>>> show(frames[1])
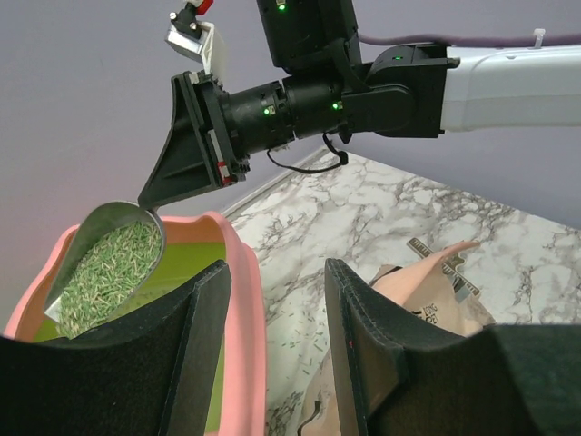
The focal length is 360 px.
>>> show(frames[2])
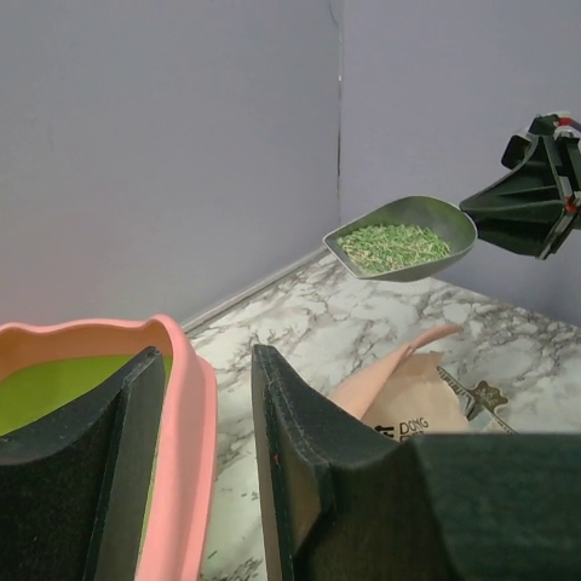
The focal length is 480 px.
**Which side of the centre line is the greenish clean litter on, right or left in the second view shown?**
right

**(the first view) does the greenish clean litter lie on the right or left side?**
left

